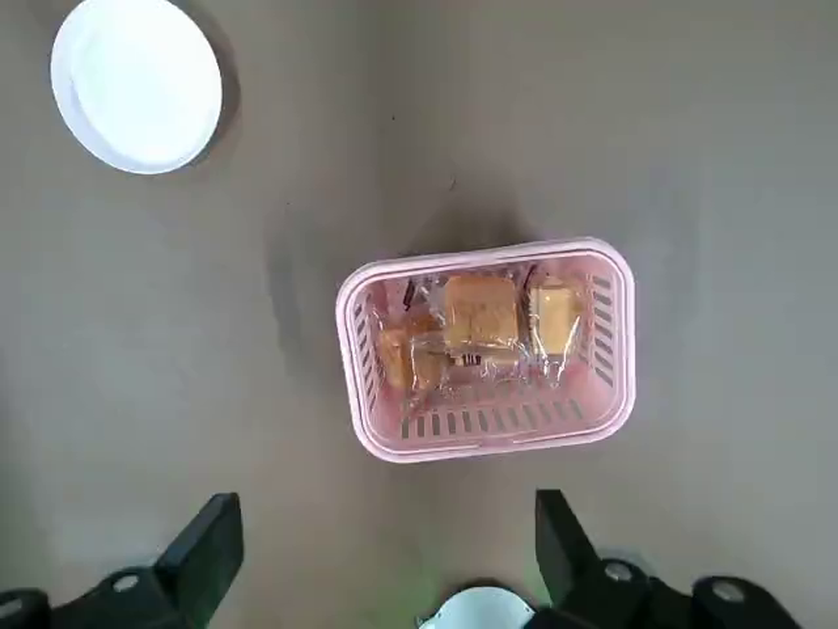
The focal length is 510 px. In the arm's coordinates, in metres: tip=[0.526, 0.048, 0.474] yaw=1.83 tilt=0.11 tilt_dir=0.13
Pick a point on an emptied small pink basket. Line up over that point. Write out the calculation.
Emptied small pink basket: pixel (507, 418)
Where the gripper would land: (419, 275)
Offset right in the picture ≈ 0.093 m
Offset up in the picture ≈ -0.138 m
Picture right, in the arm's axes = (cos(yaw), sin(yaw)) = (cos(1.83), sin(1.83)) = (-0.256, 0.967)
Picture up, in the arm's axes = (-sin(yaw), cos(yaw)) = (-0.967, -0.256)
Move = offset right · picture right + offset up · picture up = 0.093 · (-0.256, 0.967) + (-0.138) · (-0.967, -0.256) = (0.110, 0.125) m
Target = tip + move = (0.526, 0.048) + (0.110, 0.125) = (0.636, 0.173) m
Distance to move = √(0.110² + 0.125²) = 0.167 m
Lined up to begin with (within 0.02 m)? 0.167 ≥ 0.02, so no
